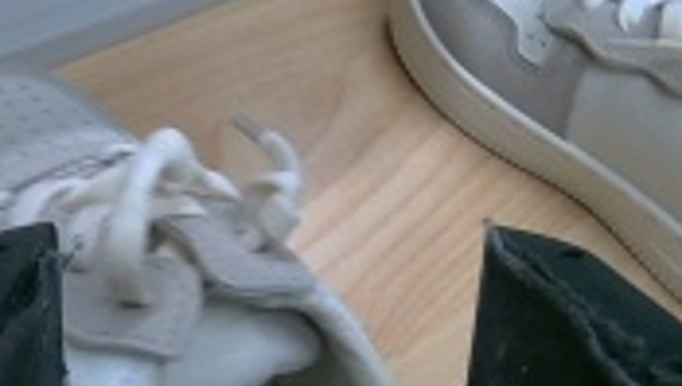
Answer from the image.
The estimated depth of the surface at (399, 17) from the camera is 28.8 centimeters.
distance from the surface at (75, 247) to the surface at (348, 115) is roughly 14.2 centimeters
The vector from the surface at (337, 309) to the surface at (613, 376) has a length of 7.8 centimeters.
